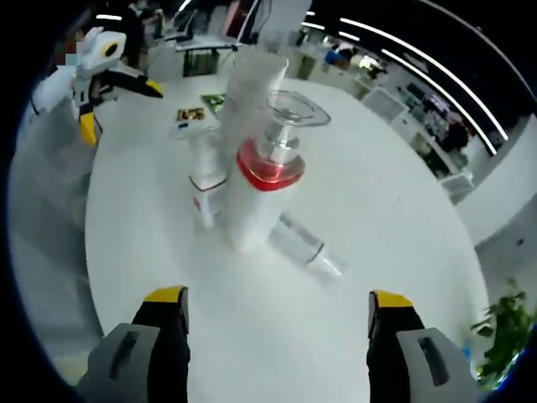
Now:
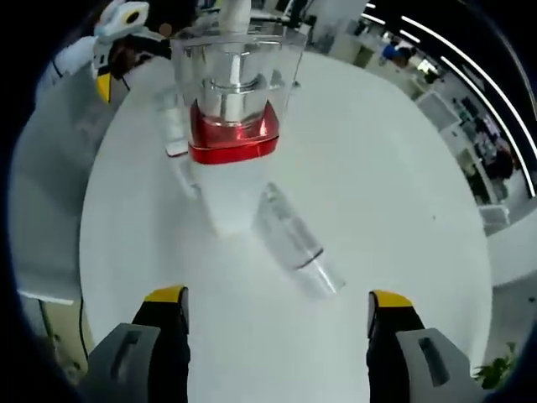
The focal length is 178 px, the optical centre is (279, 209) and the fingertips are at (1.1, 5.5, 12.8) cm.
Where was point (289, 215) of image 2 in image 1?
[291, 223]
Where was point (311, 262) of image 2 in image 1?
[317, 256]
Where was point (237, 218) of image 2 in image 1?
[260, 232]
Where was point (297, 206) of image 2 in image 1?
[291, 216]
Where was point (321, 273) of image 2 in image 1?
[326, 262]
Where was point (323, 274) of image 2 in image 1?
[328, 262]
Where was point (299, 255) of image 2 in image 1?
[308, 251]
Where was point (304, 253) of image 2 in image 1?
[310, 250]
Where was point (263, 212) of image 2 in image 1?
[276, 225]
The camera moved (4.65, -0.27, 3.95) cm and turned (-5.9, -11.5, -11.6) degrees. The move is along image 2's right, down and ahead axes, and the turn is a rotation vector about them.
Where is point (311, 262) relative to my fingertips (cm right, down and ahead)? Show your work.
In image 1: (317, 256)
Lens distortion: small
Without the rotation = (317, 256) rotated by (5.9, 11.5, 11.6) degrees = (346, 250)
Shift in x = 346 - 311 = 35 px
Pixels from centre = 346 - 279 = 67 px
Depth = (focal length × move right - pixels from centre × move ahead) / shift = (178 × 4.65 - 67 × 3.95) / 35 = (827.7 - 264.65) / 35 = 563.05 / 35 = 16.1 cm
Right of the camera ≈ 3.0 cm
Down from the camera ≈ 5.0 cm
Offset = (right, down, depth) - fingertips = (3.0, 5.0, 16.1) - (1.1, 5.5, 12.8) = (1.9, -0.5, 3.3) cm
Would closing now pinch that exact spot? no
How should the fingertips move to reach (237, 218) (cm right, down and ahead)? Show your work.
In image 1: (260, 232)
Lens distortion: small
Without the rotation = (260, 232) rotated by (5.9, 11.5, 11.6) degrees = (293, 213)
Shift in x = 293 - 237 = 56 px
Pixels from centre = 293 - 279 = 14 px
Depth = (focal length × move right - pixels from centre × move ahead) / shift = (178 × 4.65 - 14 × 3.95) / 56 = (827.7 - 55.3) / 56 = 772.4 / 56 = 13.8 cm
Right of the camera = (x - centre x) × depth / focal length = (237 - 279) × 13.8 / 178 = -3.3 cm
Down from the camera = (y - centre y) × depth / focal length = (218 - 209) × 13.8 / 178 = 0.7 cm
Offset = (right, down, depth) - fingertips = (-3.3, 0.7, 13.8) - (1.1, 5.5, 12.8) = (-4.4, -4.8, 1.0) cm
Would closing now pinch that exact spot? no
